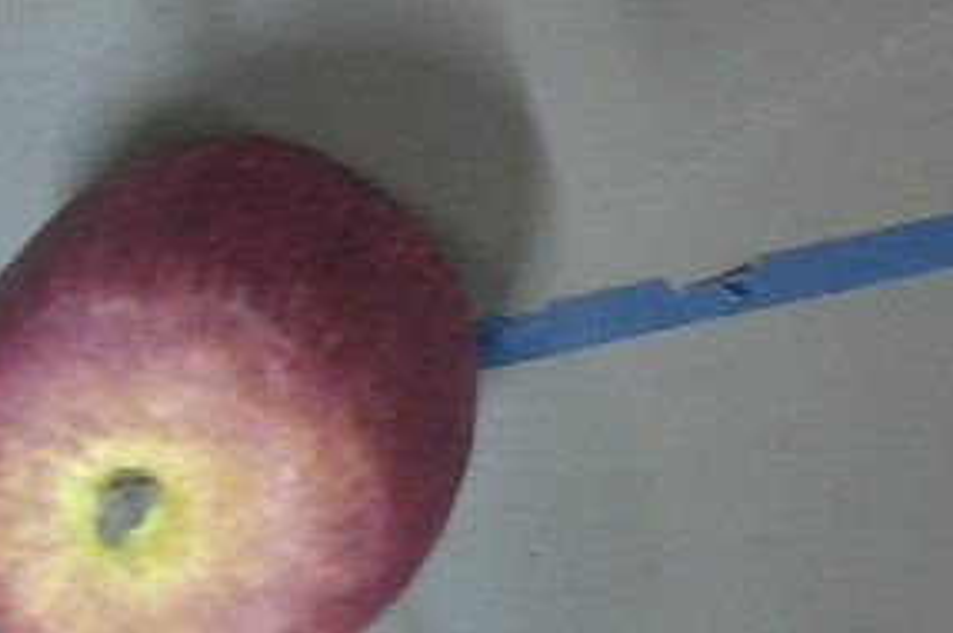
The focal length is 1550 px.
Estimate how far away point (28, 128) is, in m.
0.25
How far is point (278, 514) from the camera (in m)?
0.20
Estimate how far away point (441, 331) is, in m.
0.22
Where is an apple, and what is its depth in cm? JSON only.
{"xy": [198, 441], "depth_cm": 20.3}
